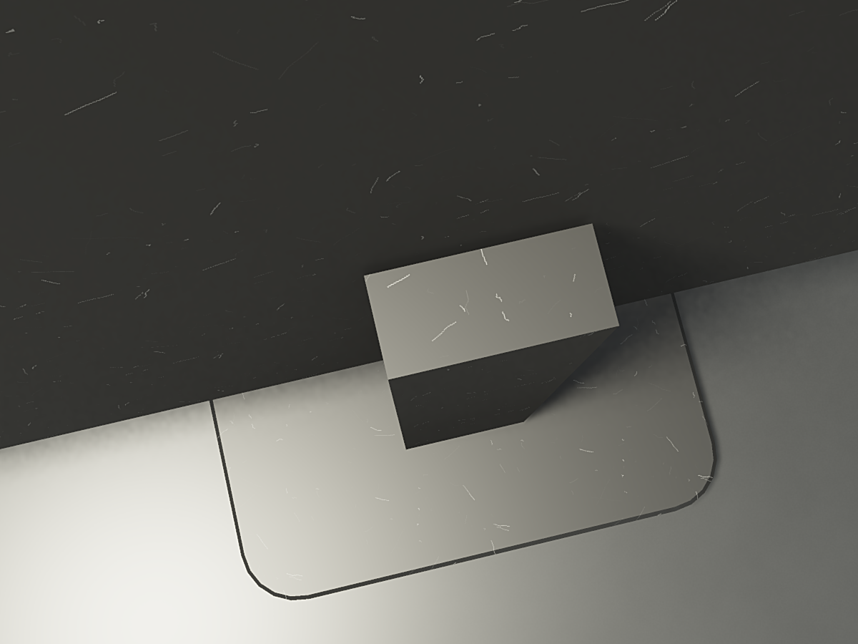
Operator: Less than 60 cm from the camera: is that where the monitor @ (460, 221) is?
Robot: yes
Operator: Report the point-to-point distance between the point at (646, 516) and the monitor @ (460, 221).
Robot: 31.6 cm
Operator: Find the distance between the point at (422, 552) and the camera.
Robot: 53.4 cm
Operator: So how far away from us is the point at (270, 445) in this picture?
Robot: 54.2 cm
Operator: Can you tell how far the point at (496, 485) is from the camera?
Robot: 53.9 cm
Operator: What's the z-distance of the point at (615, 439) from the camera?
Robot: 54.3 cm
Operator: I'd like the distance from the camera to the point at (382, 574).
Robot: 53.2 cm
